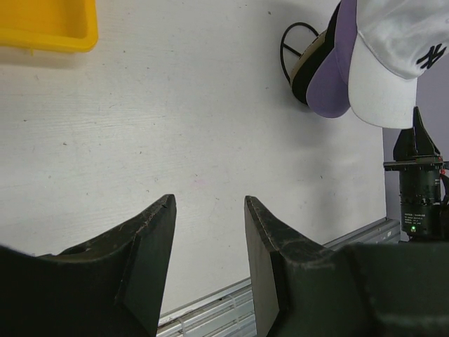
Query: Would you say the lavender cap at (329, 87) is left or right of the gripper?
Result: Right
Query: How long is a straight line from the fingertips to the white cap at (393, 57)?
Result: Approximately 15 inches
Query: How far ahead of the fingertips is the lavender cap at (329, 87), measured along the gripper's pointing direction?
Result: Approximately 13 inches
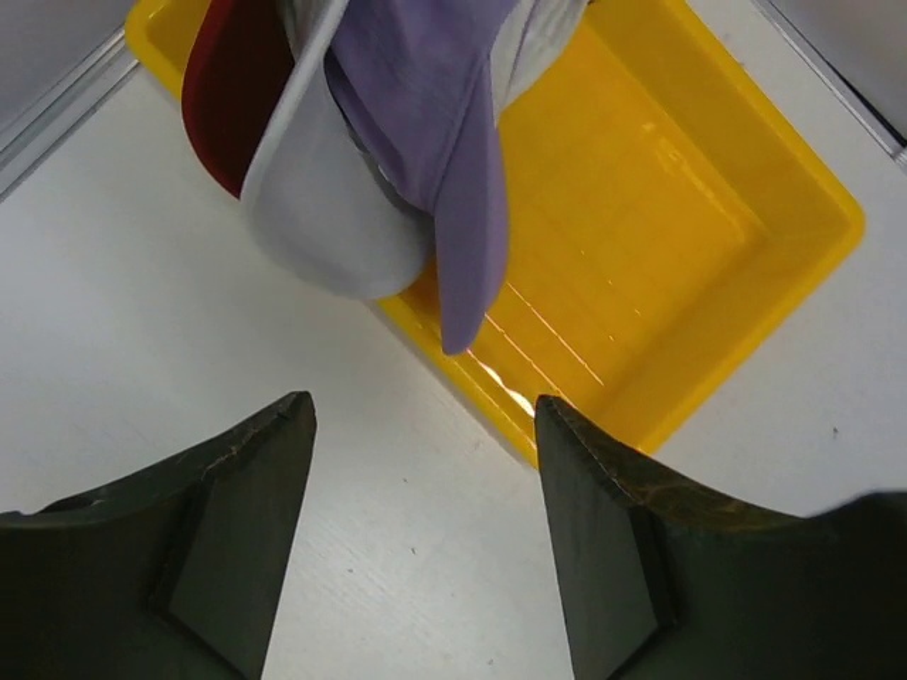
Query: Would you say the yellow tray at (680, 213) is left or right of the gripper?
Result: Right
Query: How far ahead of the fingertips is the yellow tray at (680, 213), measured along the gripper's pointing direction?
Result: Approximately 9 inches
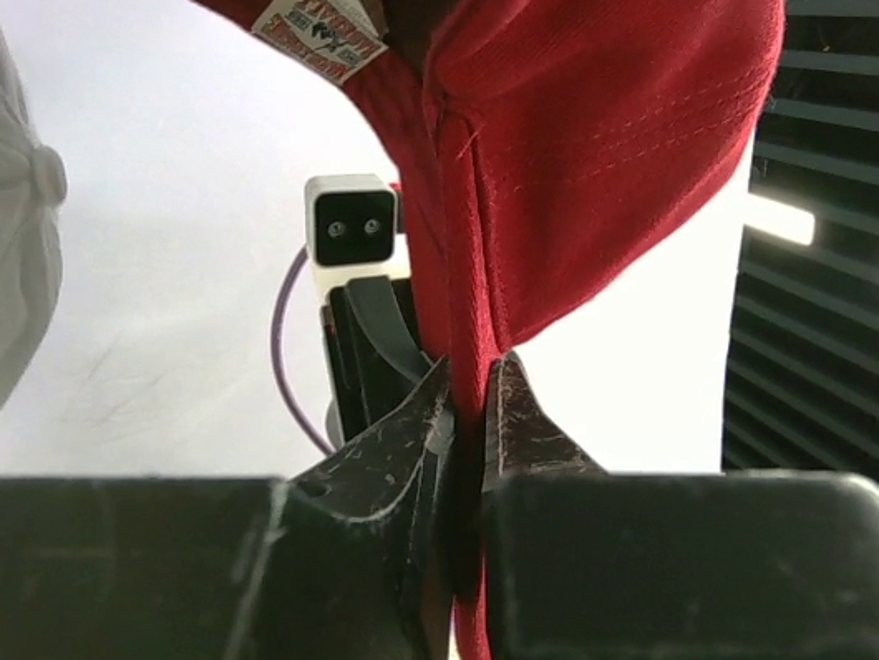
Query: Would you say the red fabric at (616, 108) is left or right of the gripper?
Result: Right
